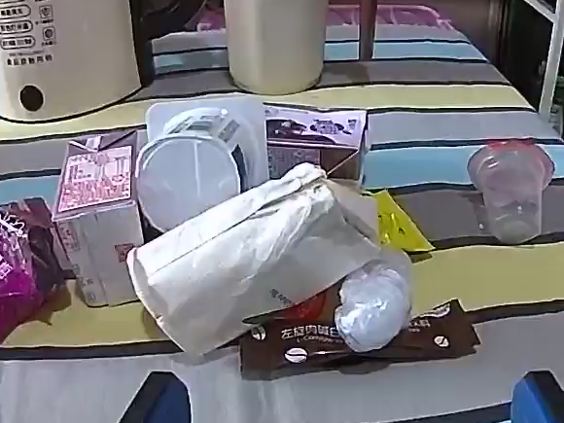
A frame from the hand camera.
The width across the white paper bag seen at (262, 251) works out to 4.5 cm.
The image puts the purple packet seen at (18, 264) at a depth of 22.8 cm.
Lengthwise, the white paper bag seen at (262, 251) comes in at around 9.2 cm.
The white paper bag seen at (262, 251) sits 21.0 cm from the camera.
